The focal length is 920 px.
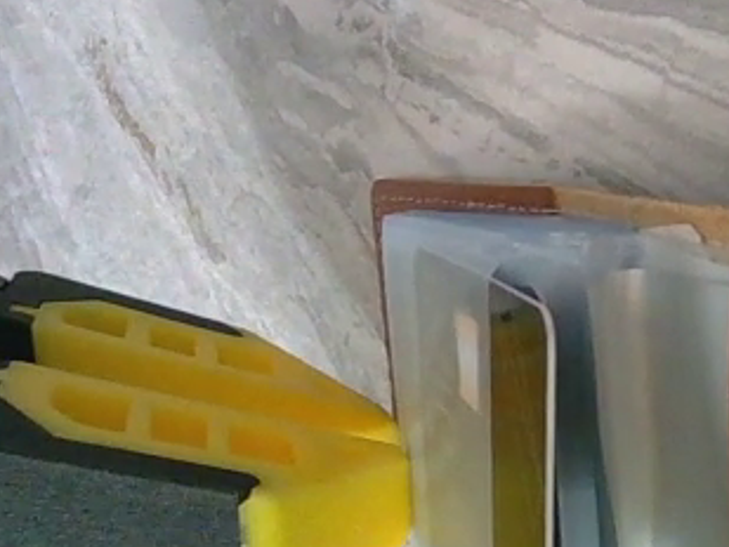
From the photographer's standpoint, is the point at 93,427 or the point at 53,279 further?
the point at 53,279

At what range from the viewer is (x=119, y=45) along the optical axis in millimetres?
299

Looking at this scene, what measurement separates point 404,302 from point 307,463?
3.3 centimetres

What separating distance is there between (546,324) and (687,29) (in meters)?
0.04

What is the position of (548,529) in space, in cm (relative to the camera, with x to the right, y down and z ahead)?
(2.3, 3.2, 11.2)

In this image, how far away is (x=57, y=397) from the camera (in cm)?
13.0

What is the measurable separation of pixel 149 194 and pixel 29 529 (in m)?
0.19

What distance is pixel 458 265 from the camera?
137mm

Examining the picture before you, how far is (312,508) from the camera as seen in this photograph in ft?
0.41

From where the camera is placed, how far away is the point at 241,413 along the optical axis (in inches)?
5.55

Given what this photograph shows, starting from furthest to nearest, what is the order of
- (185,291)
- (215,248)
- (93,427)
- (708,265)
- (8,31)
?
(8,31) → (185,291) → (215,248) → (93,427) → (708,265)

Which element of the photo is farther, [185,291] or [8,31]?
[8,31]

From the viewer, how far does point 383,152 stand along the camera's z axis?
0.17 meters

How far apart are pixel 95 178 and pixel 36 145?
0.10m

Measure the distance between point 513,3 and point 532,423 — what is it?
2.29 inches

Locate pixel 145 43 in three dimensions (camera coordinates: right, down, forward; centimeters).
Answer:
(-6.1, -6.5, 27.5)

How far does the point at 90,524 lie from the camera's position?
0.12 meters

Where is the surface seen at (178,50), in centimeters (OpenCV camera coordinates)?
(-4.8, -5.8, 25.2)

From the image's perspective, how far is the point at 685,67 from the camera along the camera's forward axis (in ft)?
0.34

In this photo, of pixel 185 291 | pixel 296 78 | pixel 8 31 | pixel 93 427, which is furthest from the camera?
pixel 8 31

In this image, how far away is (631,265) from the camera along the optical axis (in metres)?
0.11

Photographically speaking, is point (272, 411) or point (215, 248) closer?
point (272, 411)

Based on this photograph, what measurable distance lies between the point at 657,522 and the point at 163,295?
22.3 centimetres
